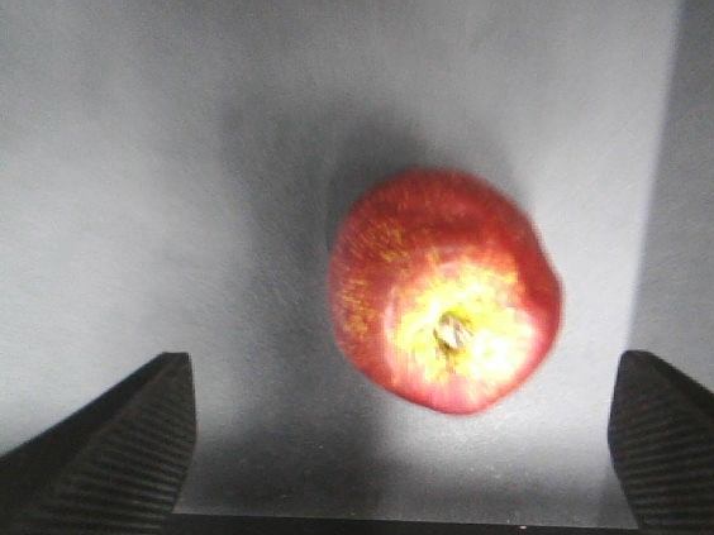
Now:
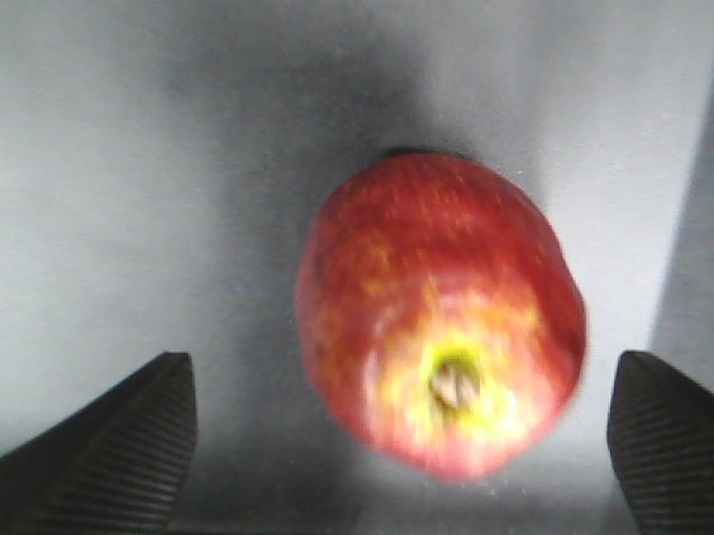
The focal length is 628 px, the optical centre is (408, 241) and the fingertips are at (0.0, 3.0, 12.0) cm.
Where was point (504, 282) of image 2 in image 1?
[490, 251]
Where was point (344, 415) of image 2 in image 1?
[368, 361]
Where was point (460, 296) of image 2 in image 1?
[456, 262]
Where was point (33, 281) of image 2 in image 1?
[106, 285]
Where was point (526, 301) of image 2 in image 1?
[507, 265]
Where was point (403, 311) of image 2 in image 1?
[412, 274]
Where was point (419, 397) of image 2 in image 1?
[427, 341]
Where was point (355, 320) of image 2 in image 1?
[376, 282]
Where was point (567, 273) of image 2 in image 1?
[543, 255]
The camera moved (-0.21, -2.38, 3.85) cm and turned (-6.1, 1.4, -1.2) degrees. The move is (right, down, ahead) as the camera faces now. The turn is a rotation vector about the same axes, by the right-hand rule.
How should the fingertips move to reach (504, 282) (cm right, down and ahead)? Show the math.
In image 1: (490, 251)
Lens distortion: small
With the camera's turn undone = (490, 251) rotated by (6.1, -1.4, 1.2) degrees = (475, 186)
Shift in y = 186 - 282 = -96 px
Pixels from centre = 186 - 241 = -55 px
Depth = (focal length · move down - pixels from centre · move ahead) / shift = (628 · (-2.38) - (-55) · 3.85) / (-96) = (-1494.64 - (-211.75)) / (-96) = -1282.89 / (-96) = 13.4 cm
Right of the camera = (x - centre x) · depth / focal length = (504 - 408) · 13.4 / 628 = 2.0 cm
Down from the camera = (y - centre y) · depth / focal length = (282 - 241) · 13.4 / 628 = 0.9 cm
Offset = (right, down, depth) - fingertips = (2.0, 0.9, 13.4) - (0.0, 3.0, 12.0) = (2.0, -2.1, 1.4) cm
Would the fingertips close on that exact spot? no
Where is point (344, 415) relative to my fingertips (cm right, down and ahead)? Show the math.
In image 1: (368, 361)
Lens distortion: small
With the camera's turn undone = (368, 361) rotated by (6.1, -1.4, 1.2) degrees = (351, 292)
Shift in y = 292 - 415 = -123 px
Pixels from centre = 292 - 241 = 51 px
Depth = (focal length · move down - pixels from centre · move ahead) / shift = (628 · (-2.38) - 51 · 3.85) / (-123) = (-1494.64 - 196.35) / (-123) = -1690.99 / (-123) = 13.7 cm
Right of the camera = (x - centre x) · depth / focal length = (344 - 408) · 13.7 / 628 = -1.4 cm
Down from the camera = (y - centre y) · depth / focal length = (415 - 241) · 13.7 / 628 = 3.8 cm
Offset = (right, down, depth) - fingertips = (-1.4, 3.8, 13.7) - (0.0, 3.0, 12.0) = (-1.4, 0.8, 1.7) cm
Would the fingertips close on that exact spot? maybe
